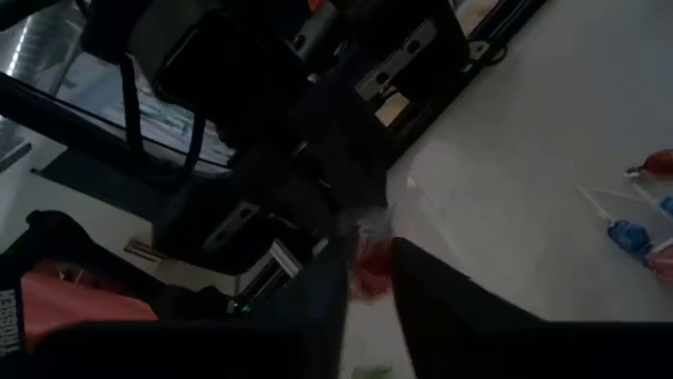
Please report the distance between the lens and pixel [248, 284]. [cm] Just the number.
71.0
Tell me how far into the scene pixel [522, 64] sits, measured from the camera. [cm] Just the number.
45.4
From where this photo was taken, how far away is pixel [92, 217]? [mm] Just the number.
3675
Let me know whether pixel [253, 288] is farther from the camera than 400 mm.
yes
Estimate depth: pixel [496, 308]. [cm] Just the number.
6.2
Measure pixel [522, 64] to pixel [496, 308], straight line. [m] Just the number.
0.487
